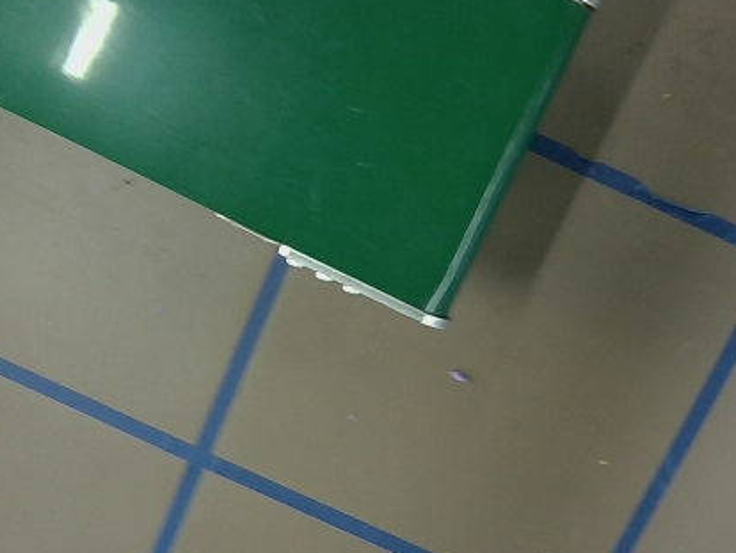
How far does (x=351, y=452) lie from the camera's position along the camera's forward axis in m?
0.467

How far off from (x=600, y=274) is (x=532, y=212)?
49mm

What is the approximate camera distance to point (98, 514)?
1.635 ft

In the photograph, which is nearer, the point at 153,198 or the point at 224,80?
the point at 224,80

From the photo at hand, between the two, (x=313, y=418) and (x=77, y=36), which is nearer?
(x=77, y=36)

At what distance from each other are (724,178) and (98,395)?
364 mm

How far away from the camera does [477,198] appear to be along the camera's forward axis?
1.203 ft

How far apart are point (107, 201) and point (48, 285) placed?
2.36 inches

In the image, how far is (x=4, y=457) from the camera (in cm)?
50.1

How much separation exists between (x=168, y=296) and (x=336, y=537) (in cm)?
16.8

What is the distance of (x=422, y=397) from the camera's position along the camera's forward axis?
1.493 feet

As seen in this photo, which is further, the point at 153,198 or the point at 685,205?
the point at 153,198

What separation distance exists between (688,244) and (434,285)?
145mm

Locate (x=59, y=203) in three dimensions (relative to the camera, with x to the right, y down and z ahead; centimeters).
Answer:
(-16.8, -4.0, 46.6)

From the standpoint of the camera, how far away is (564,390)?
442 mm

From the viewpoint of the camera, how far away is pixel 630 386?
0.436m

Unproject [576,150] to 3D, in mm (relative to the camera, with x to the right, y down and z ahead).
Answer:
(108, -65, 418)

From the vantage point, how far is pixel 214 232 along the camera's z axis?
0.455m

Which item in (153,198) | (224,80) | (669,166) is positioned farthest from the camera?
(153,198)

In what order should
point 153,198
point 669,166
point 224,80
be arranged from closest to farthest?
point 224,80 → point 669,166 → point 153,198

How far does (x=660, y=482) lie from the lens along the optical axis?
0.443 m

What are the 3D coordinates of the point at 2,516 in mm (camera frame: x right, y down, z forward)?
(-216, 143, 508)

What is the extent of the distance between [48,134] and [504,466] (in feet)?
1.011
